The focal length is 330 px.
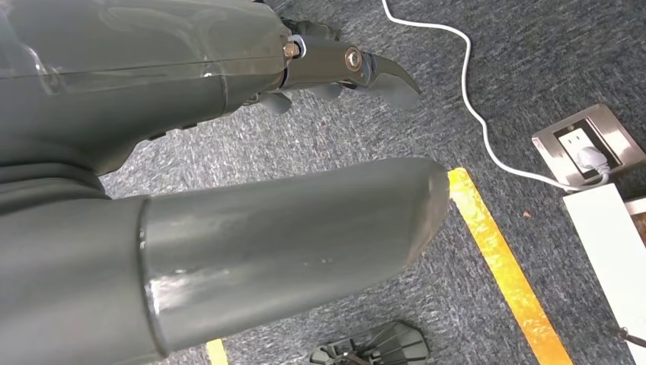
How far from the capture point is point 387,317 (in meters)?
0.658

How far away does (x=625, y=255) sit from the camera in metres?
0.486

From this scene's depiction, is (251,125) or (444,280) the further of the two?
(251,125)

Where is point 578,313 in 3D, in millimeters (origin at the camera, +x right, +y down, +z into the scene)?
(427, 216, 547)

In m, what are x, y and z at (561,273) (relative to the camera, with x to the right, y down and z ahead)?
(0.411, 0.153, 0.565)

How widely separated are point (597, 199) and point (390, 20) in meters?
0.566

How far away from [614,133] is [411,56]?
0.406 m

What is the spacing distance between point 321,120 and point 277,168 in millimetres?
161

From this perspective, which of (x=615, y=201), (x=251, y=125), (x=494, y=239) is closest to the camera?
(x=615, y=201)

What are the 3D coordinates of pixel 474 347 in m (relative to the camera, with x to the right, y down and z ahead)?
(0.273, 0.296, 0.593)

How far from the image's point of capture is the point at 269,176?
826 mm

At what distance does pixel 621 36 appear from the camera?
59.8cm

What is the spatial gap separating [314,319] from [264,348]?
5.59 inches

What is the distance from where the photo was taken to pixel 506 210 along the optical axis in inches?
24.14

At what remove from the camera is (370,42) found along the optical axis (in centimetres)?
78.4

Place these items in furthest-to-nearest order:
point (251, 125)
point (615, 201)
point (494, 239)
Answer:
point (251, 125) > point (494, 239) > point (615, 201)

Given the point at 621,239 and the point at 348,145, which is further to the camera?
the point at 348,145

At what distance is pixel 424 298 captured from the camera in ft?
2.097

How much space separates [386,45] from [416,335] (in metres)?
0.634

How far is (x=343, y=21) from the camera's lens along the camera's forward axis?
82.4 cm

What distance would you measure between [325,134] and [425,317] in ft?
1.483

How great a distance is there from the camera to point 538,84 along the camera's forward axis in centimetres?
62.8

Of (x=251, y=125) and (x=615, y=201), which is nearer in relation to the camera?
(x=615, y=201)
